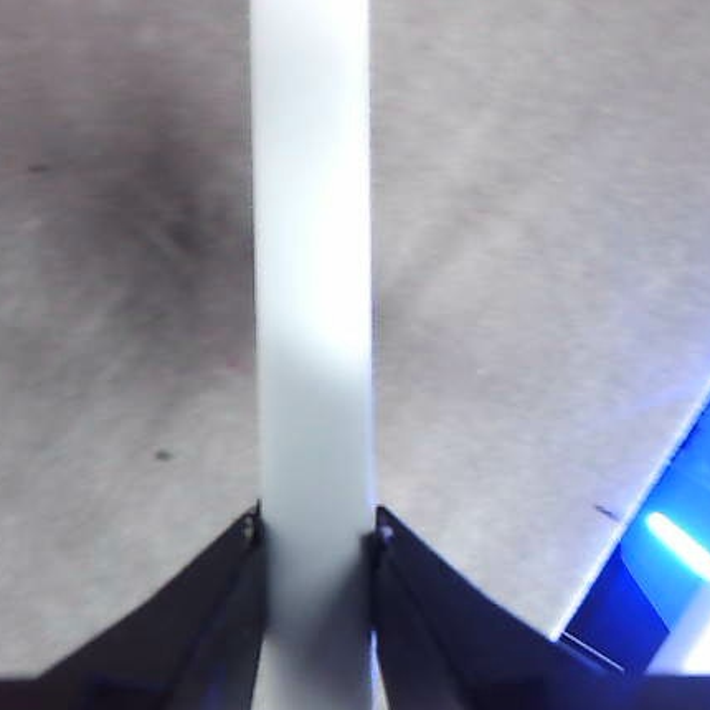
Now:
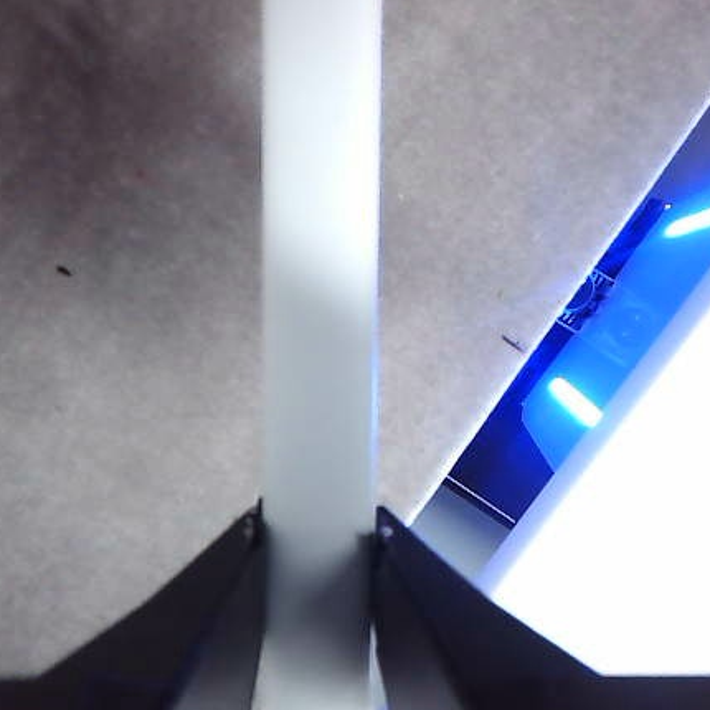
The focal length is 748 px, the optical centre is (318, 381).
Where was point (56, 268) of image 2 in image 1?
[157, 454]
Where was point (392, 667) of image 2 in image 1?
on the gripper
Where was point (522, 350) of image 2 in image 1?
[617, 519]
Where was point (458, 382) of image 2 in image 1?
[553, 554]
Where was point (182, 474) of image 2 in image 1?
hidden
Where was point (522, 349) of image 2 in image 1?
[617, 517]
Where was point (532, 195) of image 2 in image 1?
[612, 366]
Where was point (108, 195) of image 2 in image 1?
[204, 384]
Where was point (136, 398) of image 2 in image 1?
hidden
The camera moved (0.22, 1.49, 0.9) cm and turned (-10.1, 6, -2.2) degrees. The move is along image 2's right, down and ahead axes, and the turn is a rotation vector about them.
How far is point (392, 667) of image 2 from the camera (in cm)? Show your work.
In image 1: it moves with the camera, so can't triangulate
Estimated depth ≈ 10.8 cm
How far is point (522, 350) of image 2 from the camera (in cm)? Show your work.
In image 1: (617, 519)
Lens distortion: small
Without the rotation = (617, 519) rotated by (10.1, -6, 2.2) degrees = (522, 392)
Parallax in y = 392 - 350 = 42 px
Pixels from centre = 392 - 381 = 11 px
Depth = (focal length * move down - pixels from centre * move ahead) / parallax = (748 * 1.49 - 11 * 0.9) / 42 = (1114.52 - 9.9) / 42 = 1104.62 / 42 = 26.3 cm
